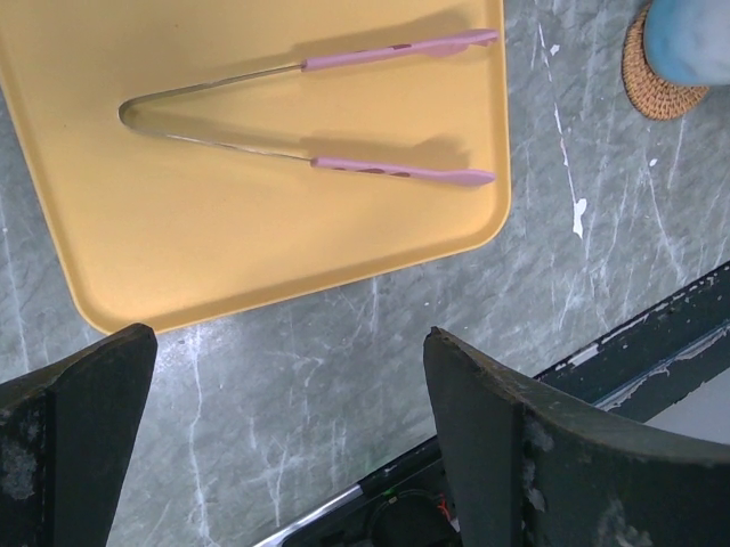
- If you want to line up with the yellow tray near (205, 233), is it a left or a right move?
- Left.
- If you want to line up with the white mug, is it a left or a right move?
- Right.
- how far ahead of the gripper tips is the white mug along its axis
- 24.4 cm.
- Distance the end effector must still advance to come level with the yellow tray?
- 14.0 cm.
